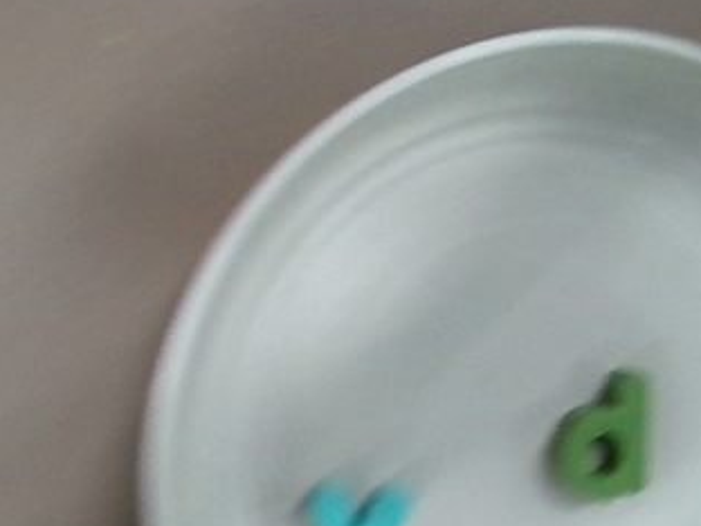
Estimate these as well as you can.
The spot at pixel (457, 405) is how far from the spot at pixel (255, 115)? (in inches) 3.3in
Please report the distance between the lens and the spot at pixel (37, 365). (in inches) 7.7in
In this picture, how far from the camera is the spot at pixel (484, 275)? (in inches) 8.3in
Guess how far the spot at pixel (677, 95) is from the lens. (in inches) 8.0in
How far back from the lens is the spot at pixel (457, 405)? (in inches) 8.3in
